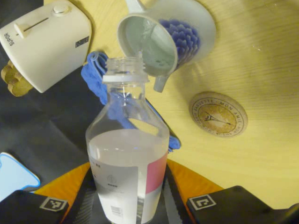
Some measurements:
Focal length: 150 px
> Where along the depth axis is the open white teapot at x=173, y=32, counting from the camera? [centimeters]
Its depth is about 9.6 centimeters.
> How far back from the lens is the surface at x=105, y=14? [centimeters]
I'd say 21.0 centimeters.
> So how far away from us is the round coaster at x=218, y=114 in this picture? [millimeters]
I'd say 243 millimeters.
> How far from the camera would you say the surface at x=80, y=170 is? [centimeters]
The depth is 11.3 centimeters.
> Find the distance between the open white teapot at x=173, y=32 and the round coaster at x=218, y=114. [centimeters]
That's roughly 19.3 centimeters.
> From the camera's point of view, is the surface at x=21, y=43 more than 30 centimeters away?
Nope
